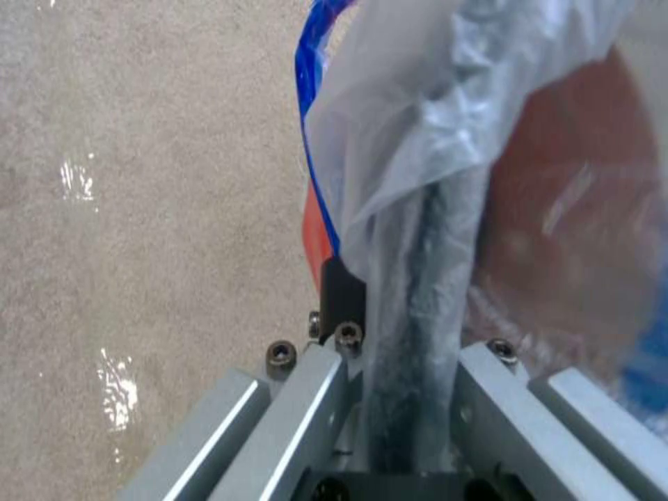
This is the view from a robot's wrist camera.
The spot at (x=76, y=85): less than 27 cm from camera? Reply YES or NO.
NO
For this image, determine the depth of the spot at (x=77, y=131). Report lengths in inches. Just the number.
16.7
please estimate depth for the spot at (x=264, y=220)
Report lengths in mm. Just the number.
455
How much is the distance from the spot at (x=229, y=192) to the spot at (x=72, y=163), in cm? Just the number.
19.3
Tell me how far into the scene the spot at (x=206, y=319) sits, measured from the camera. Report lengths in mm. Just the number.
440
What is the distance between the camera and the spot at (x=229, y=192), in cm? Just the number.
45.0
